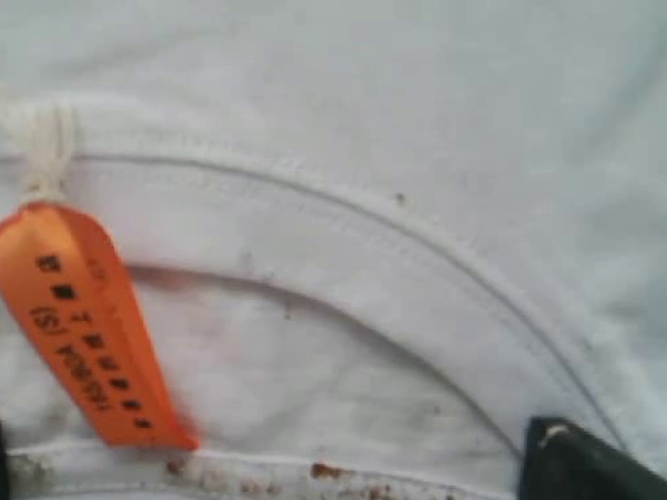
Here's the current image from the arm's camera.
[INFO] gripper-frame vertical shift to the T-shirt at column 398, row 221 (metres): up: 0.044
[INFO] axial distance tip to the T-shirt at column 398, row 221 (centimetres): 0.7
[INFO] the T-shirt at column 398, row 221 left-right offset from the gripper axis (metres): right: 0.022
